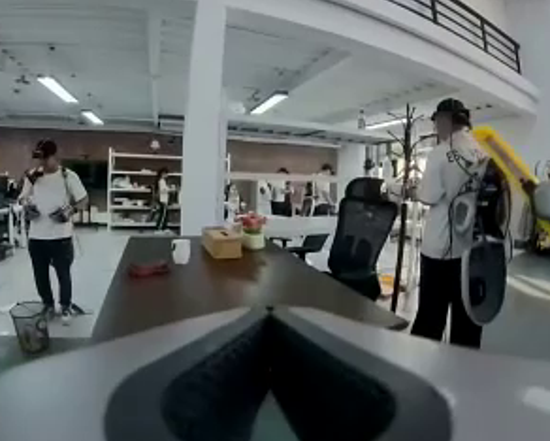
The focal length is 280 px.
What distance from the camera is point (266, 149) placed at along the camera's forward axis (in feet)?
18.759

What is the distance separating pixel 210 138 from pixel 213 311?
4.009 ft

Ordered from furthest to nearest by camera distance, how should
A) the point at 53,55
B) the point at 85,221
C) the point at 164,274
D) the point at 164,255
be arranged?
the point at 85,221 → the point at 53,55 → the point at 164,255 → the point at 164,274

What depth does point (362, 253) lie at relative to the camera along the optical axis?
5.757 feet

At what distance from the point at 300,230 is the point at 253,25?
1625 millimetres

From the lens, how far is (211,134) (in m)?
1.695

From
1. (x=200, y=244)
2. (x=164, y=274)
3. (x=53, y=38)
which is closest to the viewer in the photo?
(x=164, y=274)

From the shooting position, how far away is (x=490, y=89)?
289.5 centimetres

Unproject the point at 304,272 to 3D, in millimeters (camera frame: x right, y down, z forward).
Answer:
(115, 206, 1127)

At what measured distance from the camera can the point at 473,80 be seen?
8.910 feet

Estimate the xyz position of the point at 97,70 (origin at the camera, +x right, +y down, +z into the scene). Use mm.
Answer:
(-2415, -1954, 3085)

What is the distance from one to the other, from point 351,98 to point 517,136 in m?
3.091

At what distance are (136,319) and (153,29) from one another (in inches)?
95.05

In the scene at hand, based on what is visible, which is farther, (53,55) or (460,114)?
(53,55)

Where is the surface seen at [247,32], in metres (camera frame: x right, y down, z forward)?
(-0.256, -1.777, 2.327)

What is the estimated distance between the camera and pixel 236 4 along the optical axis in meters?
1.574

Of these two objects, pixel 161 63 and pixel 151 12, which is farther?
pixel 161 63

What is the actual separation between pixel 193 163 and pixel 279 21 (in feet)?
3.998

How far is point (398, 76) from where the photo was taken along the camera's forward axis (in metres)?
3.307

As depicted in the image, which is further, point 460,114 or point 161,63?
point 161,63

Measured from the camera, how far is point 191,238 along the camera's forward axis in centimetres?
157.9

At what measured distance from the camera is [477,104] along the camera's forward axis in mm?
4290

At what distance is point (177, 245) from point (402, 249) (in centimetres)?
166.0
